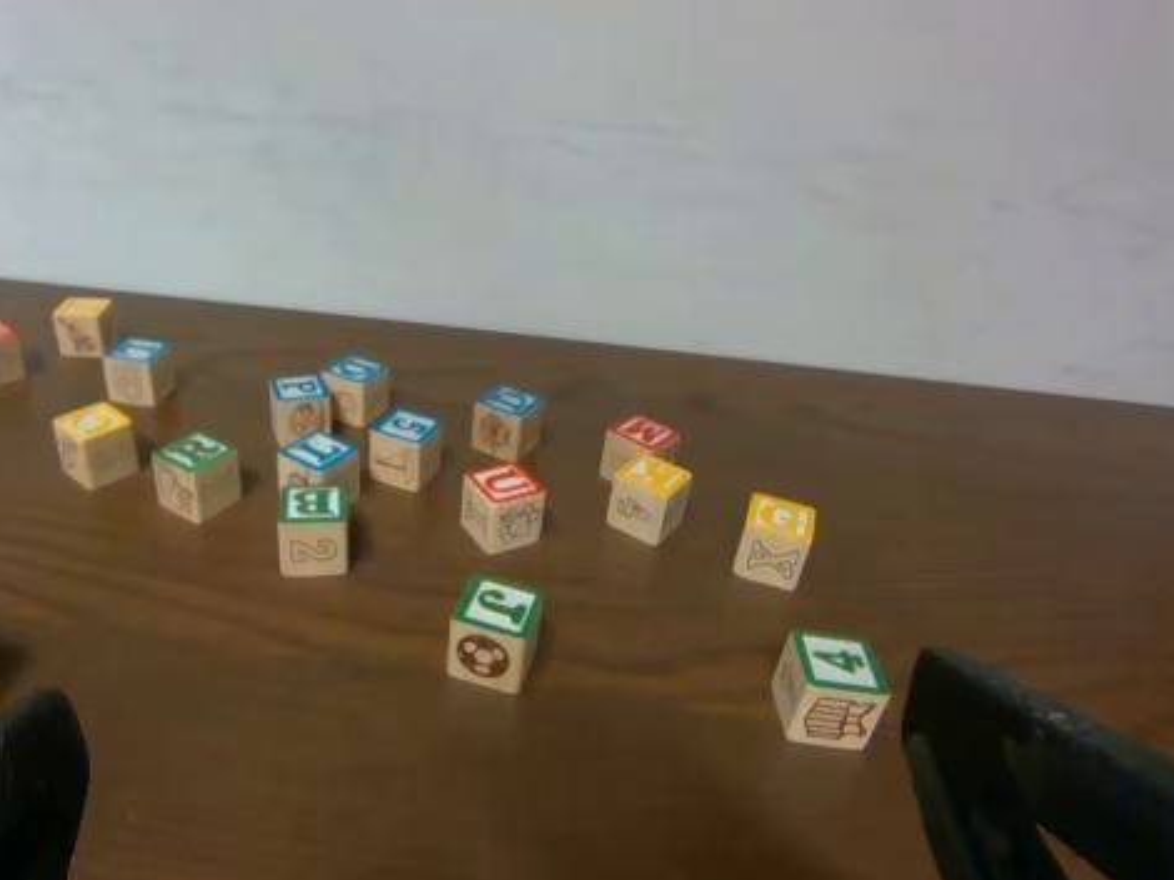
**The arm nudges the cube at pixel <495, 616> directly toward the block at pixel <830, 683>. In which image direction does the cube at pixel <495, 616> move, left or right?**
Right

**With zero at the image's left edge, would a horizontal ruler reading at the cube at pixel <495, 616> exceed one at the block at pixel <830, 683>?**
No

